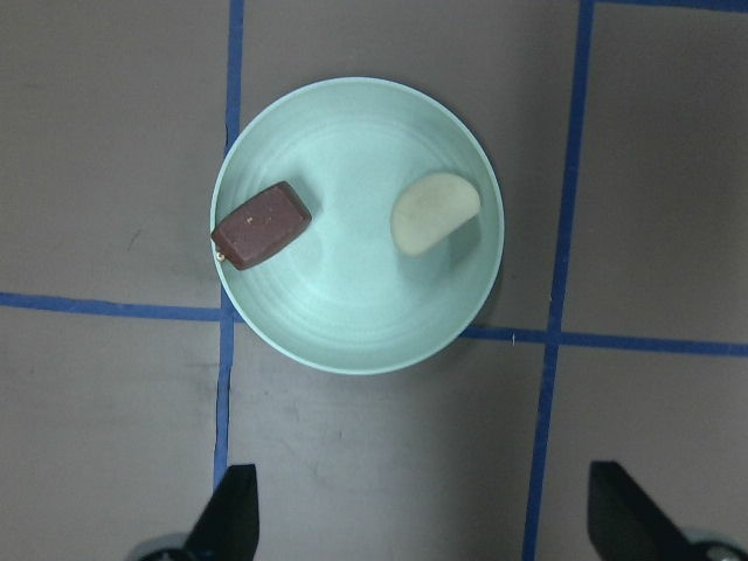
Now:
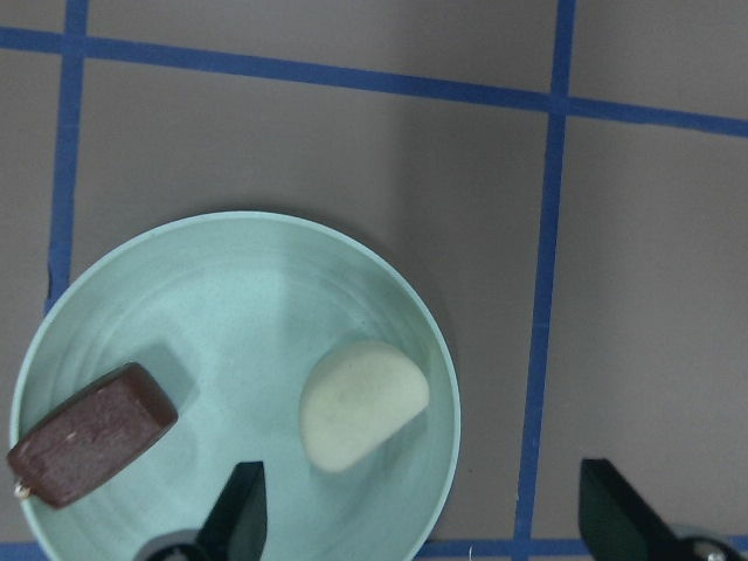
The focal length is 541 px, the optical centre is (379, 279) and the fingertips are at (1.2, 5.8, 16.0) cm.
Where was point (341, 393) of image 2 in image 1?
[418, 199]
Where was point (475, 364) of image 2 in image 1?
[518, 196]
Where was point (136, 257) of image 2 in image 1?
[283, 112]
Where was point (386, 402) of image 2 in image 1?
[449, 206]
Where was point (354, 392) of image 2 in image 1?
[427, 199]
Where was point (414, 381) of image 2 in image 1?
[469, 194]
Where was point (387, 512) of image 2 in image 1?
[451, 298]
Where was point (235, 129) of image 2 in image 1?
[347, 23]
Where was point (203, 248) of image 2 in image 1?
[326, 107]
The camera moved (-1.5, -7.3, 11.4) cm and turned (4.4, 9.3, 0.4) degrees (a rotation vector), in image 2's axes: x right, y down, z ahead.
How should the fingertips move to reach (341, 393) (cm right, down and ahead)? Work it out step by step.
In image 1: (418, 199)
Lens distortion: small
Corrected for the turn = (418, 199) rotated by (-4.4, -9.3, -0.4) degrees = (330, 241)
Parallax in y = 241 - 393 = -152 px
Pixels from centre = 241 - 279 = -38 px
Depth = (focal length * move down - pixels from centre * move ahead) / parallax = (541 * (-7.3) - (-38) * 11.4) / (-152) = (-3949.3 - (-433.2)) / (-152) = -3516.1 / (-152) = 23.1 cm
Right of the camera = (x - centre x) * depth / focal length = (341 - 379) * 23.1 / 541 = -1.6 cm
Down from the camera = (y - centre y) * depth / focal length = (393 - 279) * 23.1 / 541 = 4.9 cm
From the fingertips = (right, down, depth) - fingertips = (-1.6, 4.9, 23.1) - (1.2, 5.8, 16.0) = (-2.8, -0.9, 7.1) cm
Between the fingers? no
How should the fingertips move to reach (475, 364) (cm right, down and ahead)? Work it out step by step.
In image 1: (518, 196)
Lens distortion: small
Corrected for the turn = (518, 196) rotated by (-4.4, -9.3, -0.4) degrees = (426, 239)
Parallax in y = 239 - 364 = -125 px
Pixels from centre = 239 - 279 = -40 px
Depth = (focal length * move down - pixels from centre * move ahead) / parallax = (541 * (-7.3) - (-40) * 11.4) / (-125) = (-3949.3 - (-456)) / (-125) = -3493.3 / (-125) = 27.9 cm
Right of the camera = (x - centre x) * depth / focal length = (475 - 379) * 27.9 / 541 = 5.0 cm
Down from the camera = (y - centre y) * depth / focal length = (364 - 279) * 27.9 / 541 = 4.4 cm
From the fingertips = (right, down, depth) - fingertips = (5.0, 4.4, 27.9) - (1.2, 5.8, 16.0) = (3.8, -1.4, 11.9) cm
Between the fingers? no
